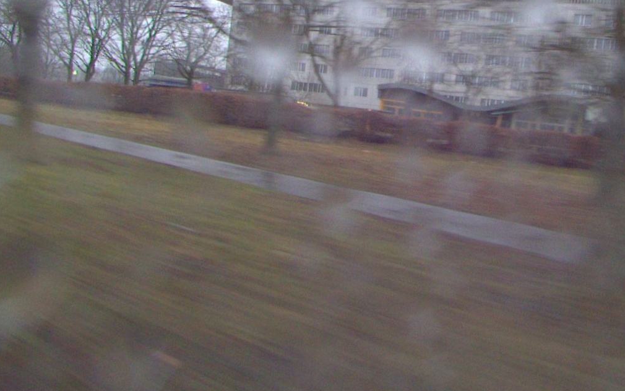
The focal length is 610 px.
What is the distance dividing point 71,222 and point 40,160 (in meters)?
5.30

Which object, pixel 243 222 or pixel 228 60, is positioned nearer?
pixel 243 222

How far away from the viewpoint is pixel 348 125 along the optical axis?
41.5 m

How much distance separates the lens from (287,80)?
71.4 ft

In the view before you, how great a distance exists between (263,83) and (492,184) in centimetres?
3087

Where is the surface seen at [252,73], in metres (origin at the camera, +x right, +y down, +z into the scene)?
(-4.45, -8.97, 47.75)

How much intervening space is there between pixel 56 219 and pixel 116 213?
808 millimetres

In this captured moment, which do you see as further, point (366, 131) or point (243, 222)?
point (366, 131)

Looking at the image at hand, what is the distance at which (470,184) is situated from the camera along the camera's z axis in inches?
722

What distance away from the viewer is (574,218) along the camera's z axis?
38.3 feet

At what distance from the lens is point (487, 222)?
10.0m

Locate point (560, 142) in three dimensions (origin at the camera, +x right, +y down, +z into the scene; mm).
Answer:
(13619, -2730, 31807)

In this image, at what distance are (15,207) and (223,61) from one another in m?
18.6

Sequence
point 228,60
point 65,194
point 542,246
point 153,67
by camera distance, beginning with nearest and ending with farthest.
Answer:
point 542,246 → point 65,194 → point 228,60 → point 153,67

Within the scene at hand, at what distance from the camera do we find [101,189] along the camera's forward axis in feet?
31.1

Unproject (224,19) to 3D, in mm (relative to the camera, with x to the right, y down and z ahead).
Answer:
(-2433, -4793, 17664)

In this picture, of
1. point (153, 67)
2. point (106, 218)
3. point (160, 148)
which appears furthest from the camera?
point (153, 67)

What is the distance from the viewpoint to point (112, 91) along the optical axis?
164 feet

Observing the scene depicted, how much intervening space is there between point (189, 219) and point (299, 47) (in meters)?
14.7

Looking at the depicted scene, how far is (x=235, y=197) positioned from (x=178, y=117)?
126 ft

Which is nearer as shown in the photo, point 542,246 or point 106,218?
point 106,218

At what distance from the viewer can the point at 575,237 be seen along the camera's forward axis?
9210mm

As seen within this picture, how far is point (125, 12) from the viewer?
18.3m
